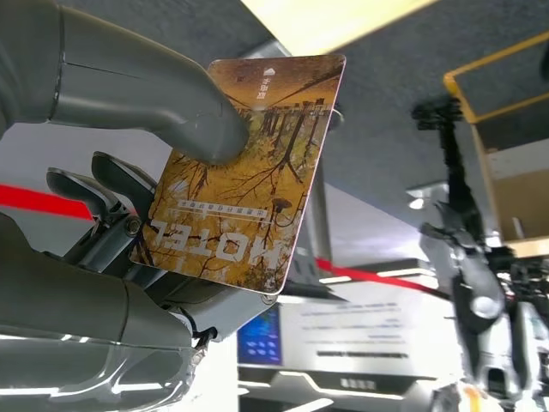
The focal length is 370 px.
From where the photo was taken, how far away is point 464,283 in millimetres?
1676

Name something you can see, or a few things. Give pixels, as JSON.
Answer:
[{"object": "card", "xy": [249, 172]}]

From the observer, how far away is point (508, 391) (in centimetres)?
146.9

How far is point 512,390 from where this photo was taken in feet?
4.816

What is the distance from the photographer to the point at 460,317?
1.669 m

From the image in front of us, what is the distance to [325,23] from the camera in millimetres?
493

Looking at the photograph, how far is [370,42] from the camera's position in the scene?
5.592 feet
